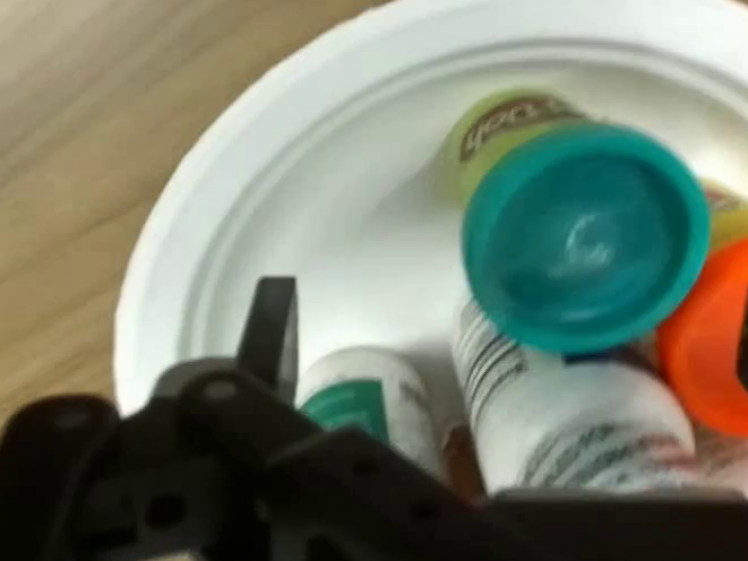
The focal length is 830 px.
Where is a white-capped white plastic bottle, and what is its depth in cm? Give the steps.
Location: (581, 423)
Edge pixels: (464, 397), (673, 397)
Span in the image = 673 - 464 = 209 px
True span ≈ 4.5 cm
Depth = focal length * true span / span in the image = 830 * 4.5 / 209 = 17.9 cm
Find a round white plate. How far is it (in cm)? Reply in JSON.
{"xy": [299, 197], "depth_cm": 21.7}
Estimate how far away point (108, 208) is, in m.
0.220
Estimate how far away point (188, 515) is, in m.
0.114
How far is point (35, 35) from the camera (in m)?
0.201
